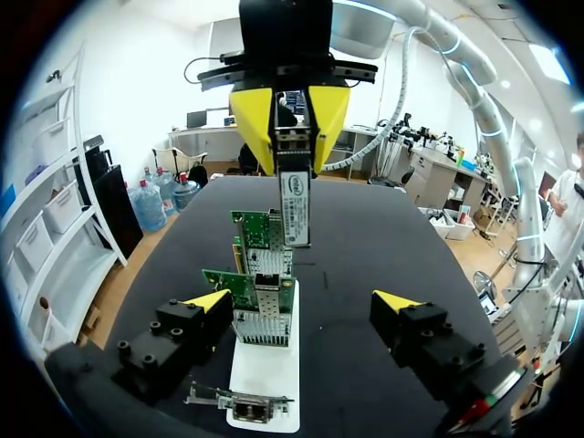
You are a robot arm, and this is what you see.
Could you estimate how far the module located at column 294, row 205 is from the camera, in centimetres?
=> 10.9
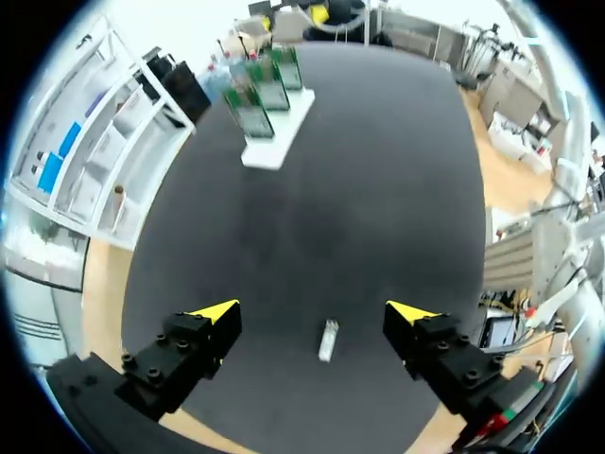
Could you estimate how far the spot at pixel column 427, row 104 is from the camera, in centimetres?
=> 34.6
